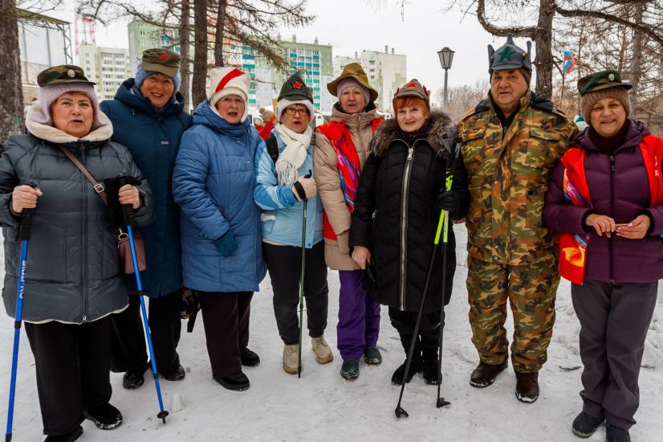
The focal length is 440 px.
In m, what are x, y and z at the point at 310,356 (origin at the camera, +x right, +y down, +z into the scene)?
(-0.17, 1.15, 3.72)

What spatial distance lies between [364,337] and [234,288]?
1094 mm

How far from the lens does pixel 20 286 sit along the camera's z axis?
2.44m

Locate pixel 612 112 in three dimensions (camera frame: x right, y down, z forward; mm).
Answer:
(1593, -610, 2377)

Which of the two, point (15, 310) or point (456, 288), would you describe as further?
point (456, 288)

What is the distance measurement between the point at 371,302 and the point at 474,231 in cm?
104

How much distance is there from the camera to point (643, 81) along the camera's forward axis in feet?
50.4

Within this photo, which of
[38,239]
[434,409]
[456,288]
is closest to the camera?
[38,239]

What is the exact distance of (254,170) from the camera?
3.23 m

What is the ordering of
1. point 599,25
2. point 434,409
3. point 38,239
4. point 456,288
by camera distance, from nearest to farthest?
point 38,239 → point 434,409 → point 456,288 → point 599,25

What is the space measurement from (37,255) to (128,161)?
2.46 feet

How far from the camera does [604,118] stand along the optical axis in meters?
2.41

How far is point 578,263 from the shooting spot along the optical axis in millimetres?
2511

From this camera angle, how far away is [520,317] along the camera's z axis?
2945 millimetres

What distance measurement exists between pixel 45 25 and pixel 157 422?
8959 millimetres

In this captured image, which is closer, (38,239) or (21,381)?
(38,239)

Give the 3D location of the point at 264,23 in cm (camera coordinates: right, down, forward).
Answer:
(-149, -443, 987)

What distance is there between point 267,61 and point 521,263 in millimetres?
8863

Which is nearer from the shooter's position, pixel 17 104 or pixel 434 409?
pixel 434 409

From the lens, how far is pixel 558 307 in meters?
4.37

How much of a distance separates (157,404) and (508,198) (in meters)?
2.80

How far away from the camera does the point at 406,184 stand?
2.97 m

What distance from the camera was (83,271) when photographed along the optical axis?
258cm
